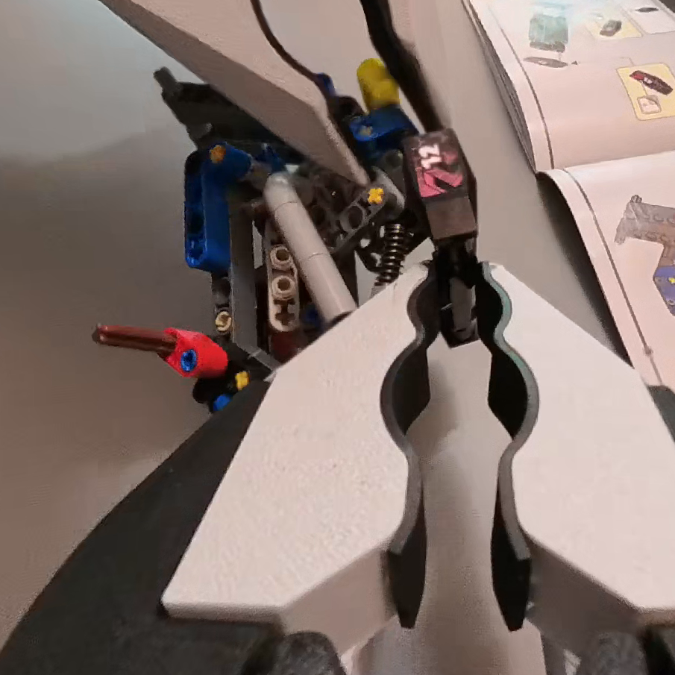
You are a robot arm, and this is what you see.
Is point (415, 294) in front of point (300, 497), as seen from the camera?
No.
7 cm — is point (230, 321) closer than that to the camera?
No.
Find the real distance, not the image one, between point (102, 168) and point (415, 294).
20.5 cm.
Please compare point (579, 590) and point (494, 218) and say which is nearer to the camera.
Point (579, 590).
From this vantage point, how far off is point (136, 114)?
29.2 cm.
